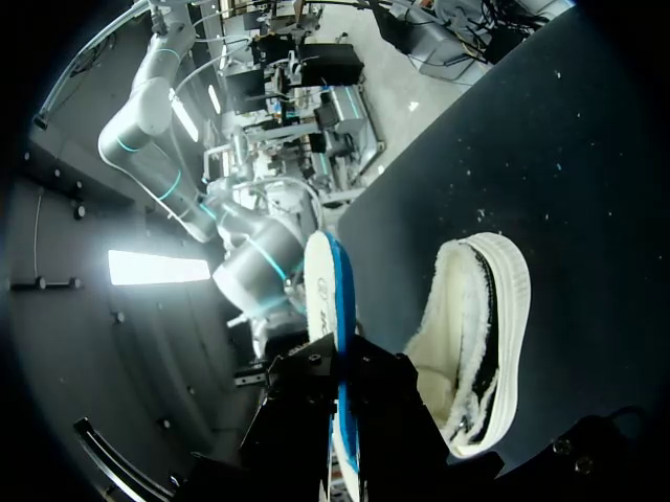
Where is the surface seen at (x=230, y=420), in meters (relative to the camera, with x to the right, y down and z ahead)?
(-1.992, 2.948, 2.792)

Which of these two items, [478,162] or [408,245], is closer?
[478,162]

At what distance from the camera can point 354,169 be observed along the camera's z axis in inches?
87.89

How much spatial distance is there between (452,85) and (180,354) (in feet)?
13.960

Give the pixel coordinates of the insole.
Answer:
[324, 303]

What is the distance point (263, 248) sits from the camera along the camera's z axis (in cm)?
34.9

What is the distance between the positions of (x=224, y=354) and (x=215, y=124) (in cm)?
581.0

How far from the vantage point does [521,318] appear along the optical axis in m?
0.128

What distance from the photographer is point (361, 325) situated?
71.0 centimetres

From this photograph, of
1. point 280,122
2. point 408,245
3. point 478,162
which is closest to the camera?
point 478,162

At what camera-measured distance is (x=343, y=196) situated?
135.2cm

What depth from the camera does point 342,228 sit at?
2.168 ft

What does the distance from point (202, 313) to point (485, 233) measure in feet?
15.415

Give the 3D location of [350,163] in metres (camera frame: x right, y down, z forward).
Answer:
(0.097, -1.041, 2.303)

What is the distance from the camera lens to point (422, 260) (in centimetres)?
28.5

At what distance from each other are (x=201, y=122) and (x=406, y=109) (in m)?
5.119

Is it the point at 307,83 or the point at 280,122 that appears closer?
the point at 307,83

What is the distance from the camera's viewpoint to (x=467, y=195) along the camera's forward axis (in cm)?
17.5
